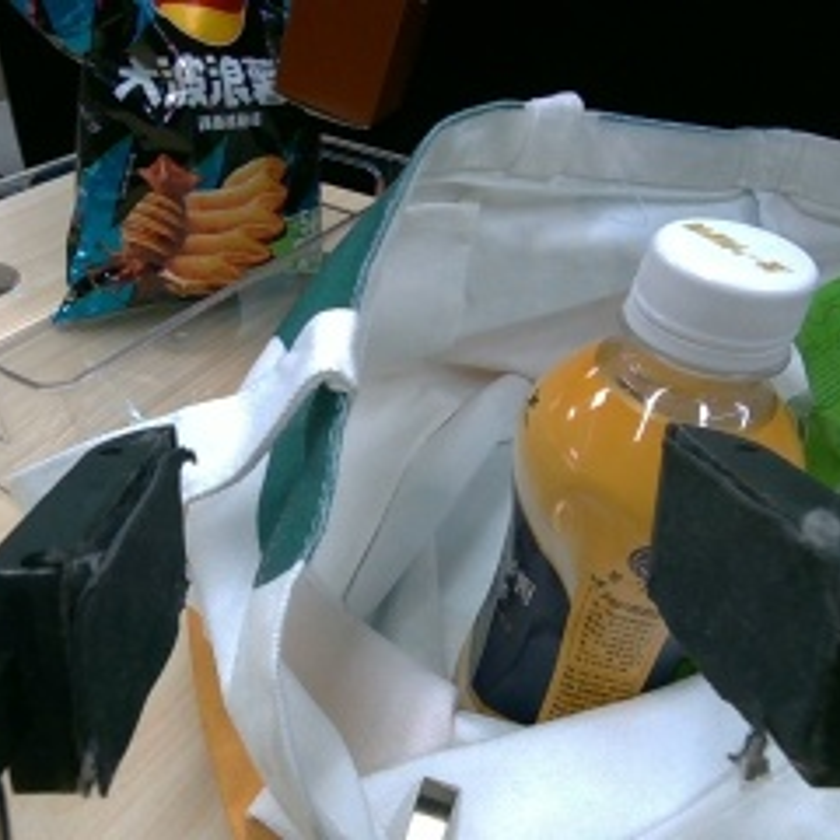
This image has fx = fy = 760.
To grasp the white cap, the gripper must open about three centimetres.
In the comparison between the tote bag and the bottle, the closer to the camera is the bottle.
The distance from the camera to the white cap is thirteen centimetres.
